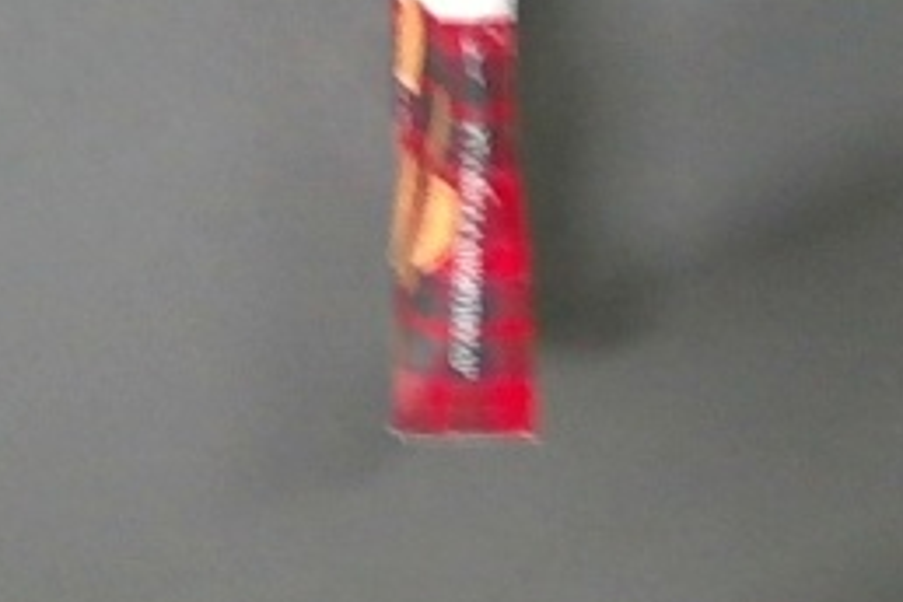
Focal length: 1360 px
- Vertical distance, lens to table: 0.467 m
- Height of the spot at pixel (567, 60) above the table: 0.000 m
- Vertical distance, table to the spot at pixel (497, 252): 0.107 m
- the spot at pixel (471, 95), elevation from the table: 0.109 m
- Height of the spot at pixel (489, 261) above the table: 0.107 m
